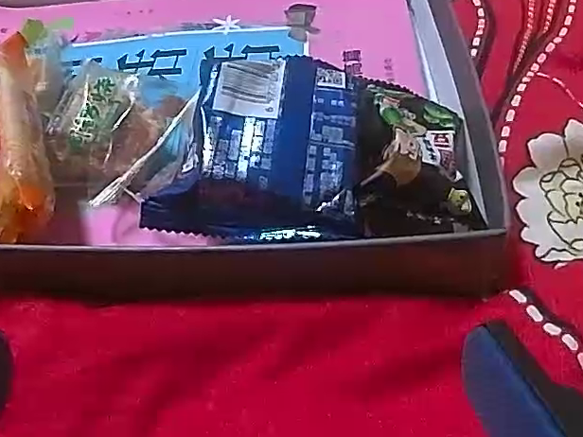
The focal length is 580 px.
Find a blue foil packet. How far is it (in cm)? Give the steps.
Position in the image: (272, 162)
Opposite edges: (247, 60), (251, 241)
Size in the image = √((251 − 247)² + (241 − 60)²) = 181 px
Real size ≈ 6.0 cm
Distance from the camera = focal length × real size / size in the image = 580 × 6.0 / 181 = 19.2 cm
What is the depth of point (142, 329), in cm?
19.0
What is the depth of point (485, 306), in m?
0.173
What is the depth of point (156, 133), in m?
0.227
